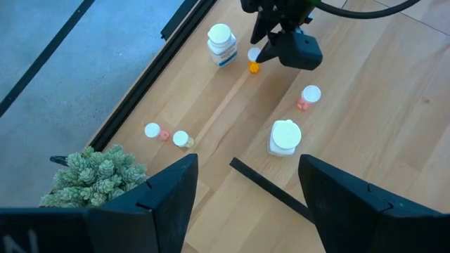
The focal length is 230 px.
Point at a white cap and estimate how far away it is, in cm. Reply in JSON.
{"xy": [286, 135], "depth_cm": 31.5}
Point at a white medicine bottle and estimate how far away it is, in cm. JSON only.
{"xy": [222, 43], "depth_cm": 40.3}
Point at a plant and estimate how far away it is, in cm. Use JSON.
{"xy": [100, 175], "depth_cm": 33.2}
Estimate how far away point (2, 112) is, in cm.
147.5
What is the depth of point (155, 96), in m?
0.484
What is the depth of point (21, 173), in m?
1.377
